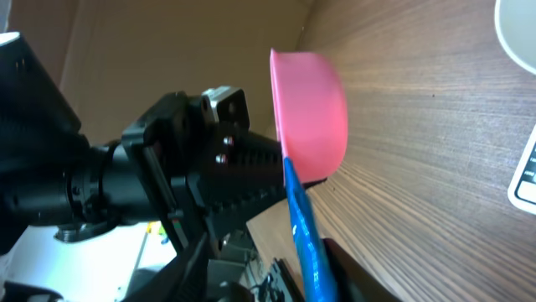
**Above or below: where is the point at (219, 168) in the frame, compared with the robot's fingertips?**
above

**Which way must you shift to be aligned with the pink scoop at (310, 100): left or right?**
right

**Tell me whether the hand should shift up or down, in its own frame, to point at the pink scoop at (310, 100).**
up

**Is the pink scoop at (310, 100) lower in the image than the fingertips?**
nope

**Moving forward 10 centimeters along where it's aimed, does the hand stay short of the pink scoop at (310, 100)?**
nope

